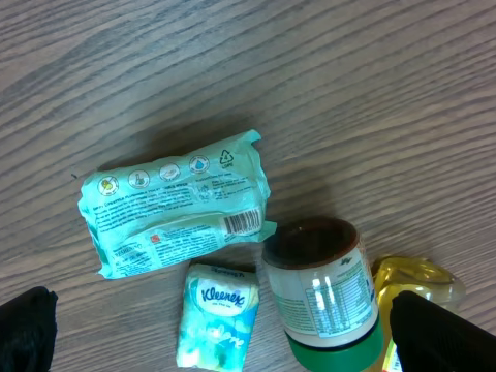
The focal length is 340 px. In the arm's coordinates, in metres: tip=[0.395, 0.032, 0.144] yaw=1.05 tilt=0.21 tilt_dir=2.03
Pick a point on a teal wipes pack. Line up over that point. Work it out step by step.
Teal wipes pack: pixel (221, 298)
Where the gripper would land: (209, 189)
Error right in the picture ≈ 0.006 m
Error up in the picture ≈ -0.077 m
Picture right, in the arm's axes = (cos(yaw), sin(yaw)) = (cos(1.05), sin(1.05)) = (0.498, 0.867)
Picture up, in the arm's axes = (-sin(yaw), cos(yaw)) = (-0.867, 0.498)
Move = error right * picture right + error up * picture up = 0.006 * (0.498, 0.867) + (-0.077) * (-0.867, 0.498) = (0.070, -0.033) m
Target = tip + move = (0.395, 0.032) + (0.070, -0.033) = (0.465, -0.001) m
Length of the move = sqrt(0.070^2 + (-0.033)^2) = 0.077 m
Already lined up (within 0.02 m)? 0.077 >= 0.02, so no
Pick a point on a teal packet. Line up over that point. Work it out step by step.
Teal packet: pixel (174, 207)
Where the gripper would land: (209, 189)
Error right in the picture ≈ -0.024 m
Error up in the picture ≈ -0.011 m
Picture right, in the arm's axes = (cos(yaw), sin(yaw)) = (cos(1.05), sin(1.05)) = (0.498, 0.867)
Picture up, in the arm's axes = (-sin(yaw), cos(yaw)) = (-0.867, 0.498)
Move = error right * picture right + error up * picture up = -0.024 * (0.498, 0.867) + (-0.011) * (-0.867, 0.498) = (-0.002, -0.026) m
Target = tip + move = (0.395, 0.032) + (-0.002, -0.026) = (0.393, 0.006) m
Length of the move = sqrt((-0.002)^2 + (-0.026)^2) = 0.026 m
Already lined up (within 0.02 m)? 0.026 >= 0.02, so no
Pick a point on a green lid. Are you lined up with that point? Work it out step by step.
Green lid: pixel (320, 357)
Where the gripper would land: (209, 189)
Error right in the picture ≈ 0.066 m
Error up in the picture ≈ -0.101 m
Picture right, in the arm's axes = (cos(yaw), sin(yaw)) = (cos(1.05), sin(1.05)) = (0.498, 0.867)
Picture up, in the arm's axes = (-sin(yaw), cos(yaw)) = (-0.867, 0.498)
Move = error right * picture right + error up * picture up = 0.066 * (0.498, 0.867) + (-0.101) * (-0.867, 0.498) = (0.120, 0.007) m
Target = tip + move = (0.395, 0.032) + (0.120, 0.007) = (0.515, 0.039) m
Length of the move = sqrt(0.120^2 + 0.007^2) = 0.120 m
Lined up (within 0.02 m)? 0.120 >= 0.02, so no
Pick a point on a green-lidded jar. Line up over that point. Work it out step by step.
Green-lidded jar: pixel (313, 256)
Where the gripper would land: (209, 189)
Error right in the picture ≈ 0.059 m
Error up in the picture ≈ -0.035 m
Picture right, in the arm's axes = (cos(yaw), sin(yaw)) = (cos(1.05), sin(1.05)) = (0.498, 0.867)
Picture up, in the arm's axes = (-sin(yaw), cos(yaw)) = (-0.867, 0.498)
Move = error right * picture right + error up * picture up = 0.059 * (0.498, 0.867) + (-0.035) * (-0.867, 0.498) = (0.060, 0.034) m
Target = tip + move = (0.395, 0.032) + (0.060, 0.034) = (0.455, 0.066) m
Length of the move = sqrt(0.060^2 + 0.034^2) = 0.069 m
Already lined up (within 0.02 m)? 0.069 >= 0.02, so no
